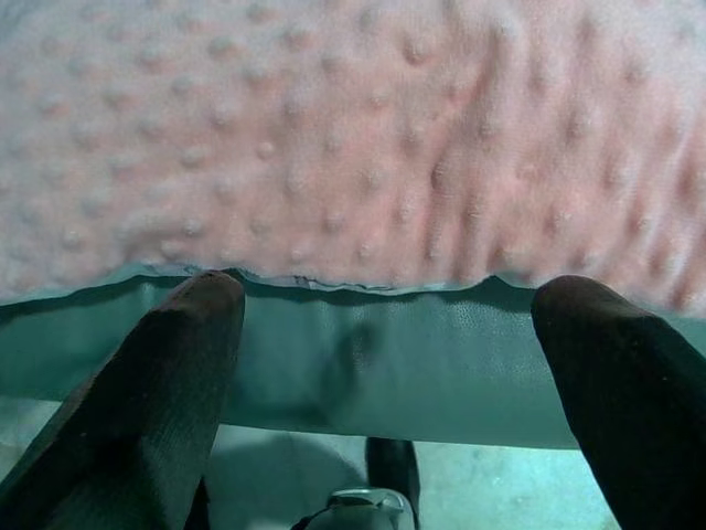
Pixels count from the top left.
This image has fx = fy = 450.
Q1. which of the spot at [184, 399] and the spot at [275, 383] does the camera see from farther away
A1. The spot at [275, 383]

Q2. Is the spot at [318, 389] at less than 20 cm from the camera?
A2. Nope

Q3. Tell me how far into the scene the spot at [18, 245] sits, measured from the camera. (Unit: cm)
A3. Approximately 17.8 cm

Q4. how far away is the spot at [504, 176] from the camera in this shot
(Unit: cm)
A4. Approximately 14.2 cm

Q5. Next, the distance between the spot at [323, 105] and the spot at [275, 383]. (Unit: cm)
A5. Approximately 17.3 cm

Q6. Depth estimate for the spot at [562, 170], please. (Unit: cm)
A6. Approximately 14.1 cm

